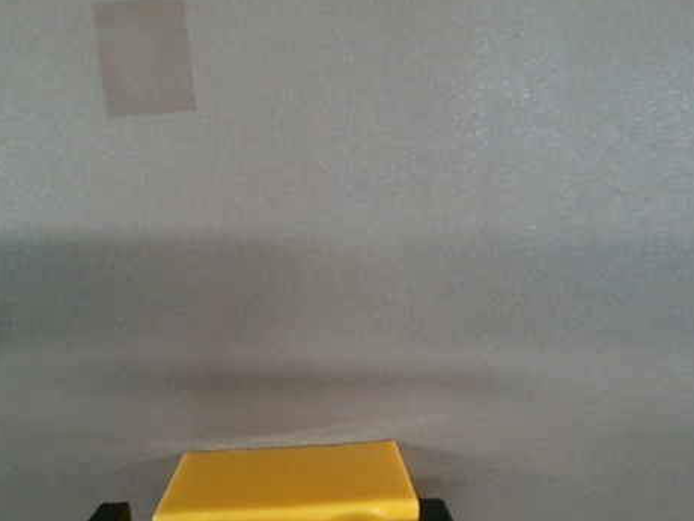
line length the surface at (x=356, y=194) to the table at (x=428, y=158) (mm) = 22
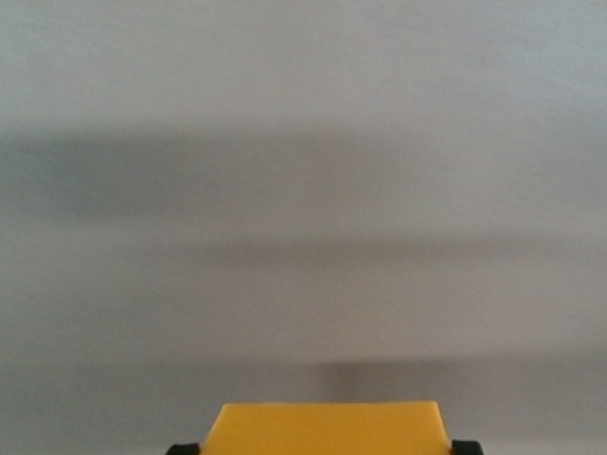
line length the surface at (x=17, y=124) to the yellow block at (x=324, y=440) (mm) = 143
